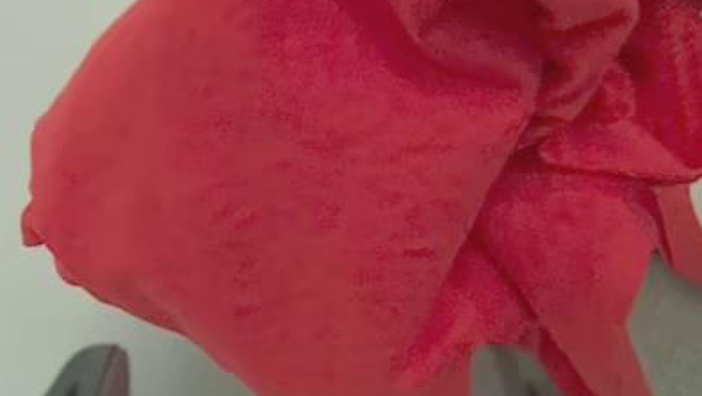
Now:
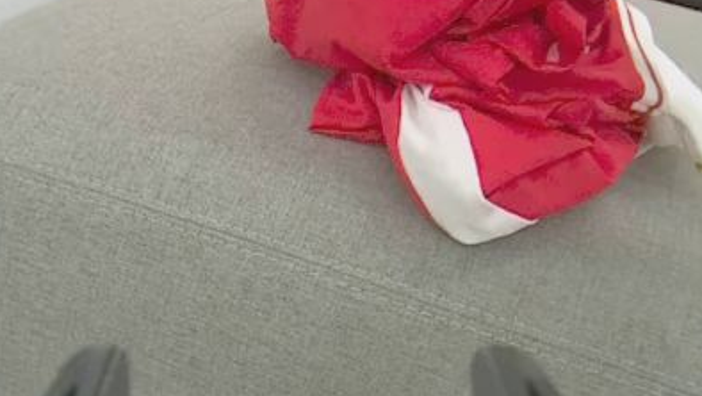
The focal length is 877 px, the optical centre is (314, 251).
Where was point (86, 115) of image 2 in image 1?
hidden
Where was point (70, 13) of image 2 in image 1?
hidden
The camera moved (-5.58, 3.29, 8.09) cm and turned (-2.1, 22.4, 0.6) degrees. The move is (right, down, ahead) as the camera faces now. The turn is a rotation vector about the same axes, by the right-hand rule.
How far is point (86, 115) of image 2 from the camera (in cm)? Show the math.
Match in image 1: hidden, so can't triangulate
Depth ≈ 43.0 cm
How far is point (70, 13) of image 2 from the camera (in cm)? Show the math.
Match in image 1: hidden, so can't triangulate
Depth ≈ 51.9 cm
